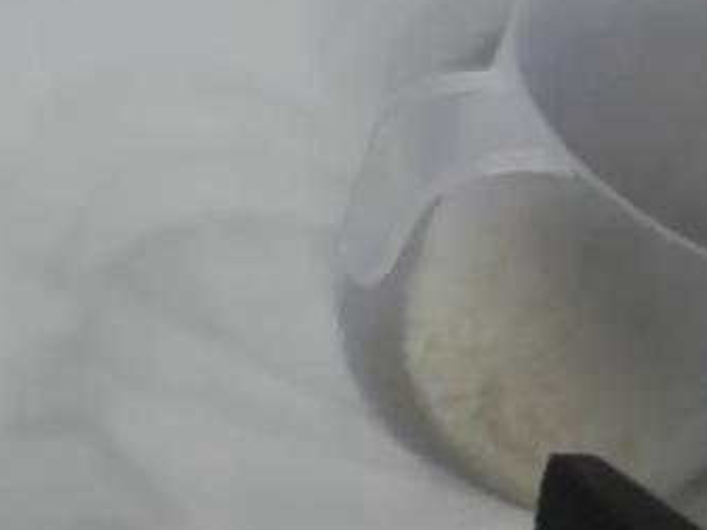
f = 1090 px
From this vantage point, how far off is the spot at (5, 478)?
It's about 7.1 in away.
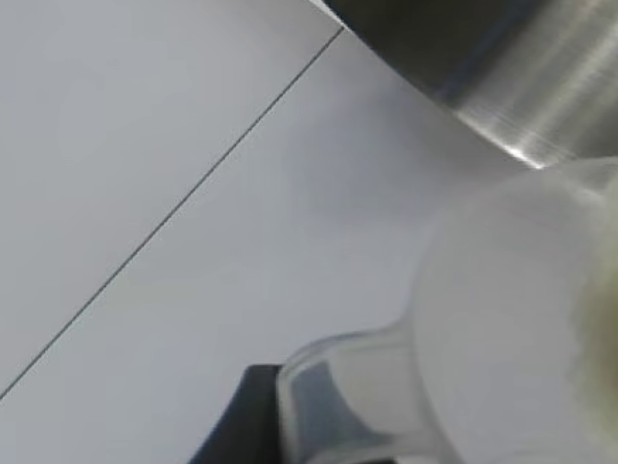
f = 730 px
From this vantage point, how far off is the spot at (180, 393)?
It's about 19.6 in away.
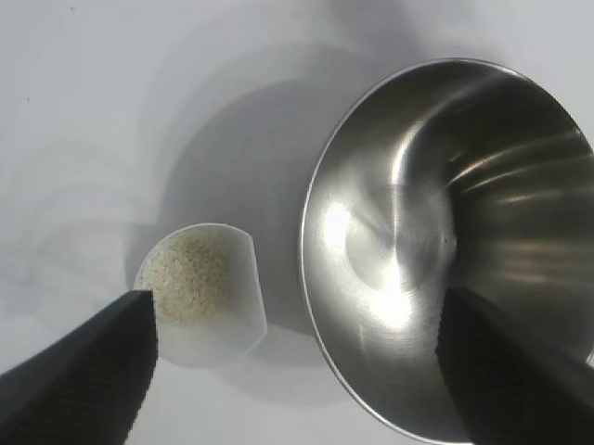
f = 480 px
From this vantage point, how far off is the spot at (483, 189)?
It's about 13.8 in away.
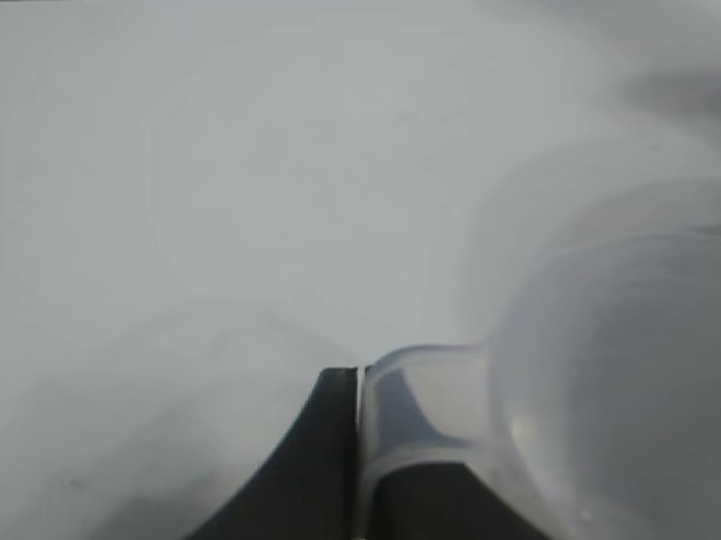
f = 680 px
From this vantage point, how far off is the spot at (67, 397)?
It's about 7.2 in away.
